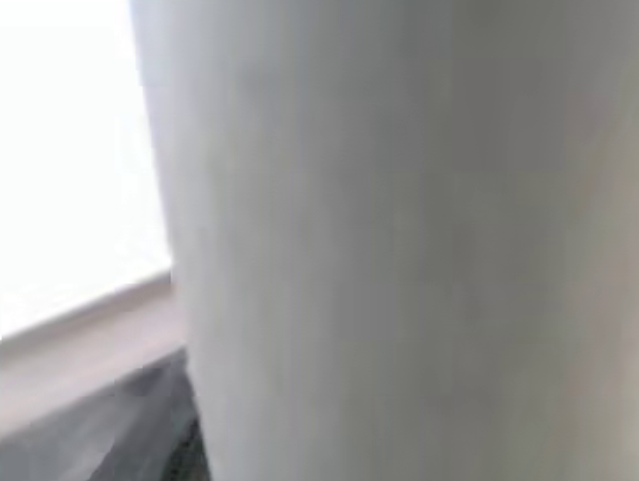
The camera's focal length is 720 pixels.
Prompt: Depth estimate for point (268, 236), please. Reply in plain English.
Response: Point (268, 236) lies at roughly 58 millimeters from the camera.

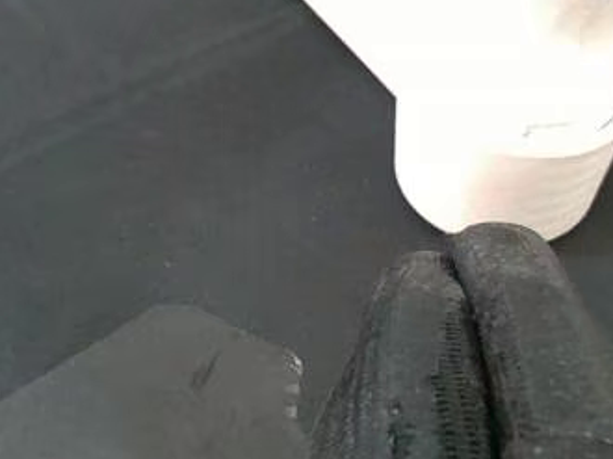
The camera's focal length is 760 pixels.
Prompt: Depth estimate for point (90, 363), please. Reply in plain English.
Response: Point (90, 363) lies at roughly 165 millimeters from the camera.

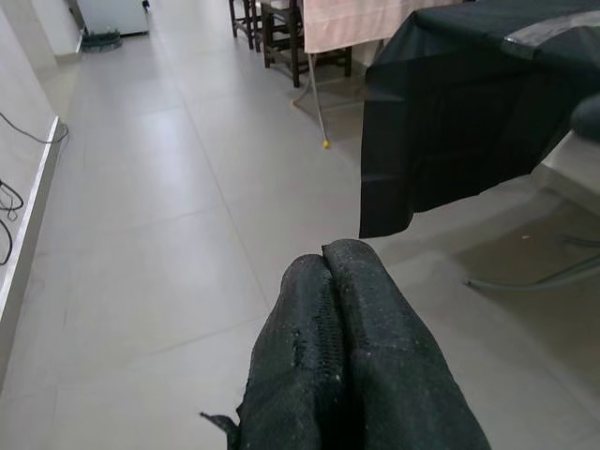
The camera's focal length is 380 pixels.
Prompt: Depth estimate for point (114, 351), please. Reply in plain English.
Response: Point (114, 351) lies at roughly 937 millimeters from the camera.

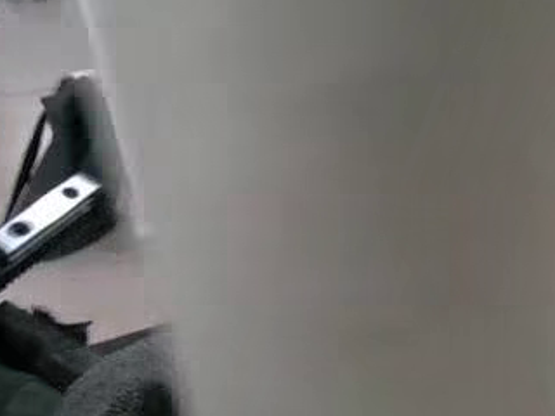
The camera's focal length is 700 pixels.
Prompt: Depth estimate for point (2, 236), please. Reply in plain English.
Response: Point (2, 236) lies at roughly 185 millimeters from the camera.

